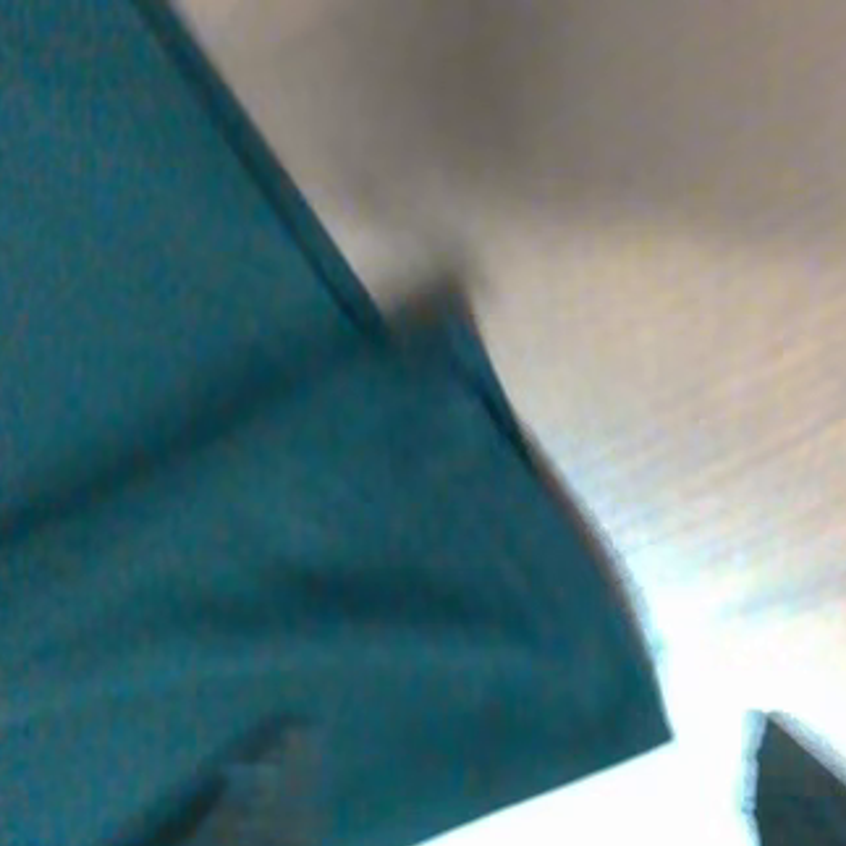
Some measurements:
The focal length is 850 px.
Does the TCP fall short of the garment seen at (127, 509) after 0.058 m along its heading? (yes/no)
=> yes
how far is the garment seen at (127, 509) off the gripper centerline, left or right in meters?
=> 0.093 left
